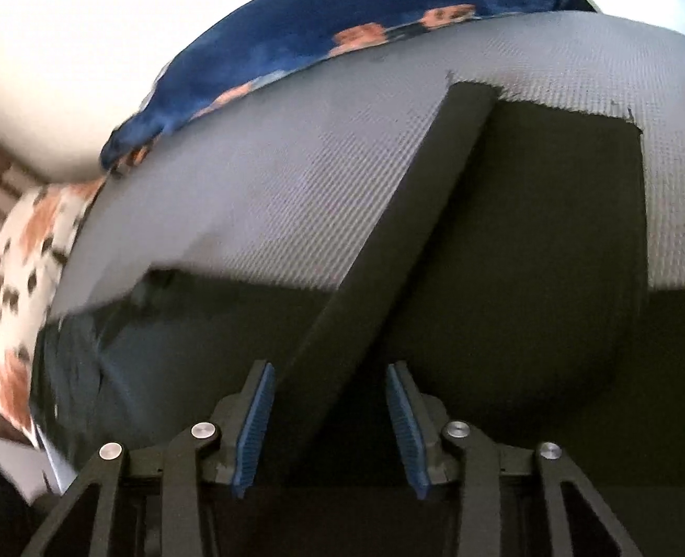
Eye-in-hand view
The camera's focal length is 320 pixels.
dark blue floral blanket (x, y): 331,30
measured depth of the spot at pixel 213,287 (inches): 8.6
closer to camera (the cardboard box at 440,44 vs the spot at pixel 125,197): No cardboard box visible
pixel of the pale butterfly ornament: No pale butterfly ornament visible
